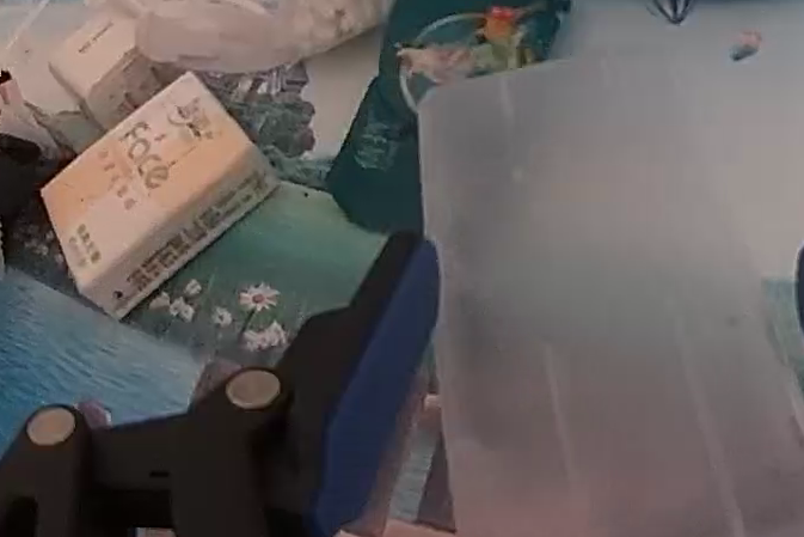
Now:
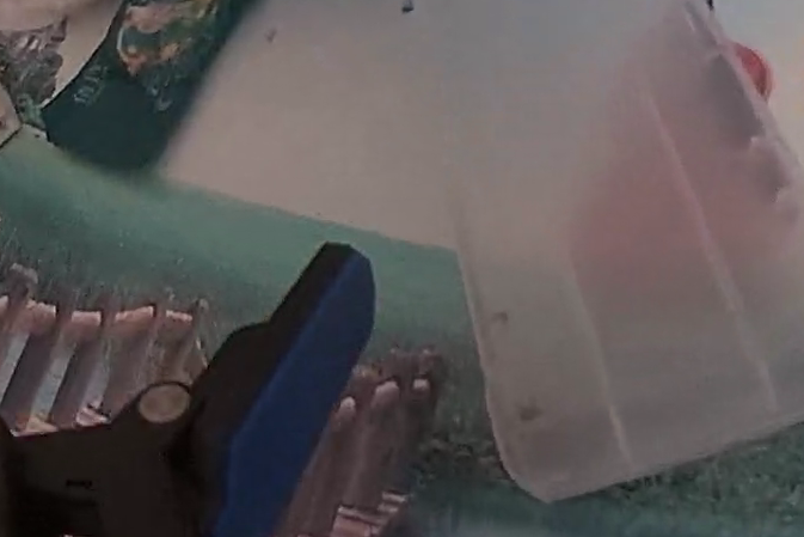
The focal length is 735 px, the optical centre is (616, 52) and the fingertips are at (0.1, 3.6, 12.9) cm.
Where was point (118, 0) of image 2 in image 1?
[378, 40]
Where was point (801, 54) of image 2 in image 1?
out of view
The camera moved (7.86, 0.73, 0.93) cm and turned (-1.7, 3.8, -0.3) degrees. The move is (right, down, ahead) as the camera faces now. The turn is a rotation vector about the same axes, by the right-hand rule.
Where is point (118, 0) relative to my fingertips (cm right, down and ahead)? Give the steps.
In image 1: (378, 40)
Lens distortion: too large to triangulate
Depth by eye ≈ 21.0 cm
Right of the camera ≈ -17.1 cm
Down from the camera ≈ -1.8 cm
From the fingertips = (right, down, depth) − fingertips = (-17.1, -1.8, 21.0) − (0.1, 3.6, 12.9) = (-17.2, -5.4, 8.1) cm
Between the fingers? no
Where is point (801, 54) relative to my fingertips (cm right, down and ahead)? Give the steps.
In image 1: out of view, so can't triangulate
Depth by eye ≈ 17.9 cm
Right of the camera = (x − centre x) × depth ÷ focal length = (801 − 616) × 17.9 ÷ 735 = 4.5 cm
Down from the camera = (y − centre y) × depth ÷ focal length = (54 − 52) × 17.9 ÷ 735 = 0.0 cm
From the fingertips = (right, down, depth) − fingertips = (4.5, 0.0, 17.9) − (0.1, 3.6, 12.9) = (4.4, -3.6, 5.0) cm
Between the fingers? no
